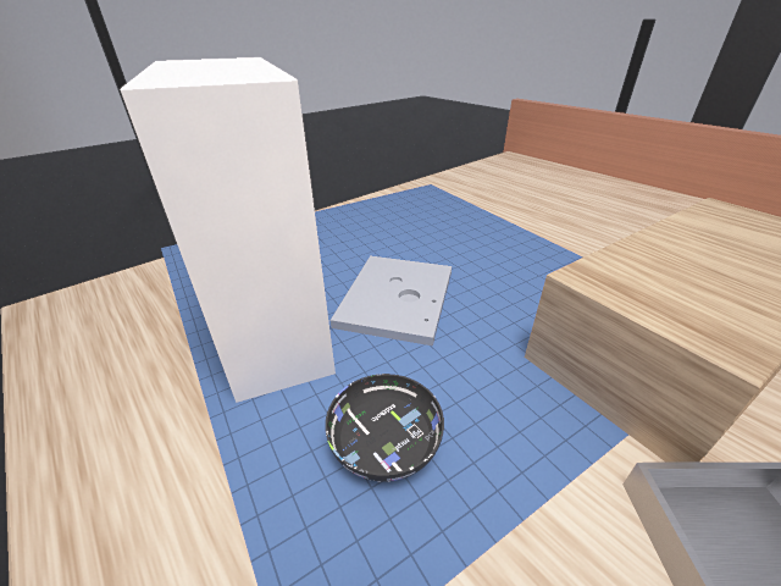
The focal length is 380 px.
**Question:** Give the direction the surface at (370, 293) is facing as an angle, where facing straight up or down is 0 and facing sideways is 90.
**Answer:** 0°

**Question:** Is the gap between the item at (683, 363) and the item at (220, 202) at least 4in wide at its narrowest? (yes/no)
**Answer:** yes

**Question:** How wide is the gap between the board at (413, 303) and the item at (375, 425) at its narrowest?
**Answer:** 2in

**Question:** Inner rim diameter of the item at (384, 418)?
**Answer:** 3in

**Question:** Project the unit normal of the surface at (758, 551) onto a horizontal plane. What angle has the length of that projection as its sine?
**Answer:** 0°

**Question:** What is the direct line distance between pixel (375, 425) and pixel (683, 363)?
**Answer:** 8in

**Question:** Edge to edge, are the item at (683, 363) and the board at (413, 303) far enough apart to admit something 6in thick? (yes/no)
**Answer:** no

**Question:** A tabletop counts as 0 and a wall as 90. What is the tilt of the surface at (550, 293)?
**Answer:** 90°

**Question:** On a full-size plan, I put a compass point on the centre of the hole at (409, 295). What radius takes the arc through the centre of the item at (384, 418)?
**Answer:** 6in

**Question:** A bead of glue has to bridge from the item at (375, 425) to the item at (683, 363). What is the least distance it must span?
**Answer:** 4in

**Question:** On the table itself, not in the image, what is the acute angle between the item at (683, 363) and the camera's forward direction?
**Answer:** 56°

